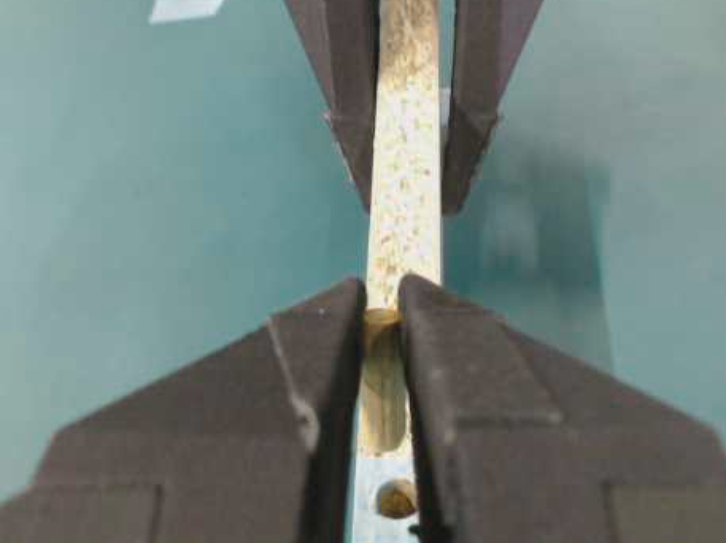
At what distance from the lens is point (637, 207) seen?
295 millimetres

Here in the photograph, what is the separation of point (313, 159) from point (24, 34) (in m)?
0.146

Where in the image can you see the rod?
(382, 389)

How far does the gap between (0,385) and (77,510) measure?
0.212 m

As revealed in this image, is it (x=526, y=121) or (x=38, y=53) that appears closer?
(x=526, y=121)

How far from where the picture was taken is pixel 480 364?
0.338 ft

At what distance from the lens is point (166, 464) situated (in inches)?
3.11

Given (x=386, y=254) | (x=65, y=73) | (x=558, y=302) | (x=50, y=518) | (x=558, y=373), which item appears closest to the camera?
(x=50, y=518)

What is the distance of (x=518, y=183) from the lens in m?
0.307

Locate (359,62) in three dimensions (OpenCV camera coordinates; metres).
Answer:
(-0.001, -0.052, 0.256)

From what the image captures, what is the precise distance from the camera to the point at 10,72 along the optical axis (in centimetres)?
37.8

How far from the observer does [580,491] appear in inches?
3.04

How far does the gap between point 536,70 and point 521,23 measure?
99 millimetres

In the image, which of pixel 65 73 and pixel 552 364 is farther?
pixel 65 73

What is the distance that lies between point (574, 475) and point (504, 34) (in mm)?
188

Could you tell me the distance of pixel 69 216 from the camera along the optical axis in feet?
1.040

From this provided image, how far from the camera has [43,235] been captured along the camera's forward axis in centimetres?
31.2

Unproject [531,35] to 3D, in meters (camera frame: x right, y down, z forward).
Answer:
(0.059, -0.083, 0.361)
